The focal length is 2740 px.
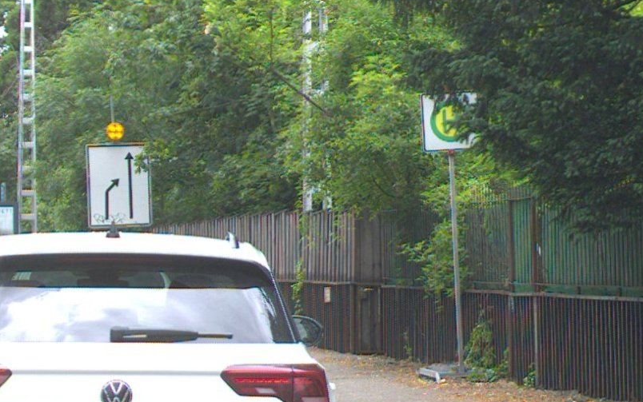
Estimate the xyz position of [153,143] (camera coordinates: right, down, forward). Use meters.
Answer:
(-3.27, -1.11, 53.31)

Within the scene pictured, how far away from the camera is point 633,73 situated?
19.1m

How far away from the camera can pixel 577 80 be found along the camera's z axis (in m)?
22.0

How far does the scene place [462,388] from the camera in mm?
26577

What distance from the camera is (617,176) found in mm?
19690

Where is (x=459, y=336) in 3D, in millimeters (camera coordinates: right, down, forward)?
(1547, 1518, 30688)

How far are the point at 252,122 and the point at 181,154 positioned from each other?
516 centimetres

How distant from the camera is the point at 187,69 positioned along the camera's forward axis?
55.6m

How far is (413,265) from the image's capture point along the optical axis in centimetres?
3595

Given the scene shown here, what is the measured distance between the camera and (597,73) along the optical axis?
19.3 metres

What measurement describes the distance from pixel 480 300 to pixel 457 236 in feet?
5.64

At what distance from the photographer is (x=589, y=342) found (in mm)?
24689

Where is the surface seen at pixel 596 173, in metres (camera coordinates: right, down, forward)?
(1.93, -0.19, 19.27)

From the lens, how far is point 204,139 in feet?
181
